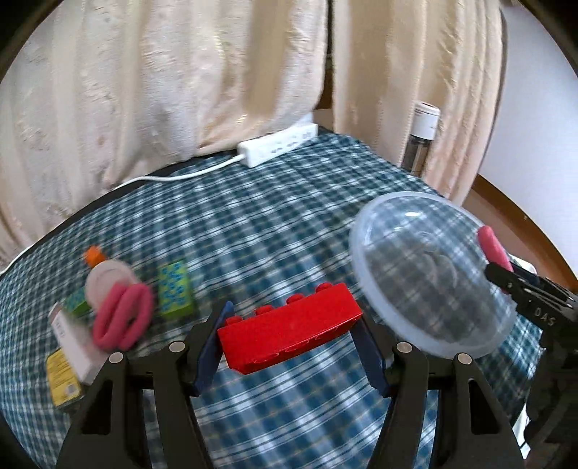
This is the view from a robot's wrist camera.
### distance camera the curtain at x=163, y=79
In meters, please. Digits only.
0.227

### distance camera the point at x=389, y=360
In meters, please. Digits only.
0.066

### distance camera the bowl at x=426, y=274
In meters, please. Digits only.
0.221

### distance camera the checked cloth at x=253, y=224
In meters, please. Digits only.
0.282

### distance camera the point at x=199, y=280
In meters, please. Digits only.
0.223

### distance camera the point at x=176, y=145
In meters, please. Digits only.
0.347

### The point at x=225, y=245 or the point at x=293, y=321, which one's closer?
point at x=293, y=321

### The curtain at x=163, y=79 and the checked cloth at x=253, y=224: distance, in meters? Digits only.
0.275

